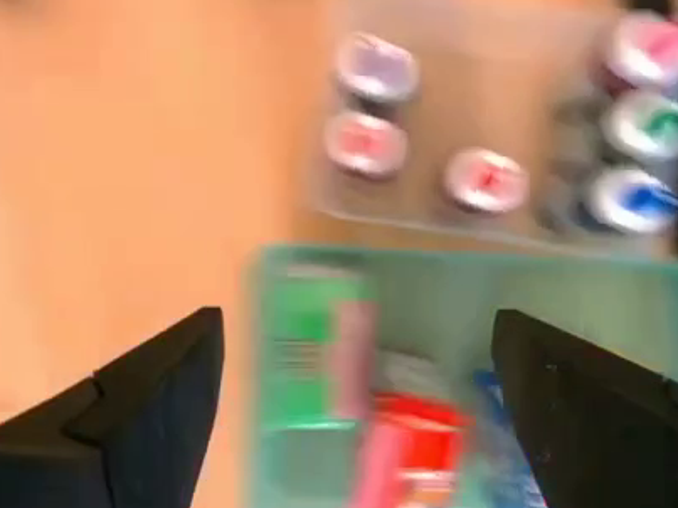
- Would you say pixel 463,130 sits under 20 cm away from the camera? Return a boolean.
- false
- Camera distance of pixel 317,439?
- 36.7 cm
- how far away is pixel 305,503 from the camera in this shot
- 37.1 cm
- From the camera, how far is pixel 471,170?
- 26.5 cm
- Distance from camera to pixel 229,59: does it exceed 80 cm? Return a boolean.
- false
